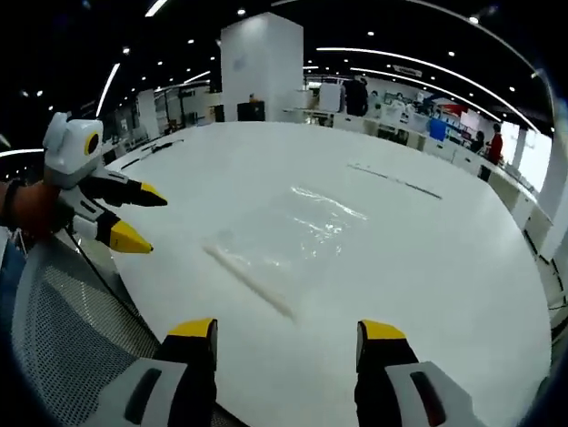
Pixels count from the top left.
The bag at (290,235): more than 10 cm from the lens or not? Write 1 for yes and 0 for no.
1
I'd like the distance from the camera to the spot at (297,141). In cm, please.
Looks like 75.7 cm.
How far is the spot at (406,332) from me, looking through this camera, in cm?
Somewhere near 14.6 cm.
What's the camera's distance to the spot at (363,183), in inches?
17.1 in or so.
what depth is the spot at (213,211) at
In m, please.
Roughly 0.342 m from the viewpoint.
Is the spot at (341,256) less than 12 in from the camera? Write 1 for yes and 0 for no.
1
